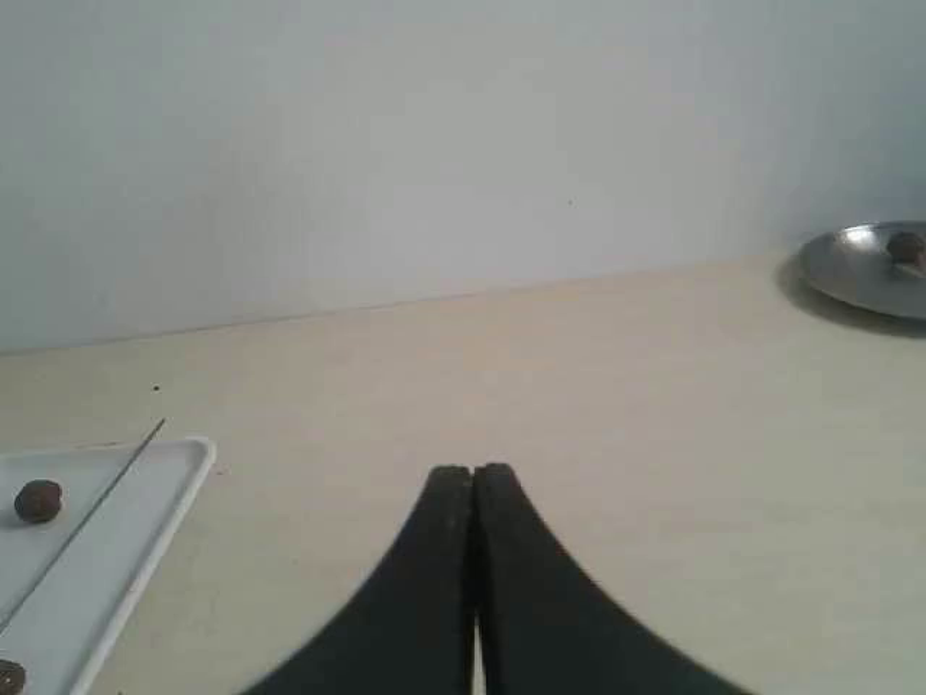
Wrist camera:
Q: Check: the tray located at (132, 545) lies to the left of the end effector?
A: yes
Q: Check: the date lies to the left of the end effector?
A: yes
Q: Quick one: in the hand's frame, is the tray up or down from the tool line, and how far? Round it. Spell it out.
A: twenty centimetres down
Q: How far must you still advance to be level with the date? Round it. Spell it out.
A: twenty-eight centimetres
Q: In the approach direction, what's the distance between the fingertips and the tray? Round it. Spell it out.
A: twenty-five centimetres
